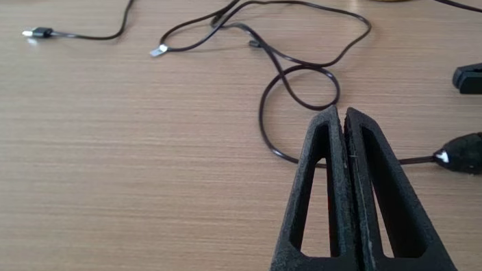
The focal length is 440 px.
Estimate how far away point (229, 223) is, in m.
0.309
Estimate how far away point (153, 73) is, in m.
0.427
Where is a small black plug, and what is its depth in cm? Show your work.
Position in the image: (465, 155)
Opposite edges: (461, 137), (479, 173)
Span in pixels = √((479 − 461)² + (173 − 137)²) = 40 px
Real span ≈ 3.0 cm
Depth = focal length × real span ÷ span in pixels = 440 × 3.0 ÷ 40 = 33.0 cm
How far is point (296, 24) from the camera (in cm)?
47.6
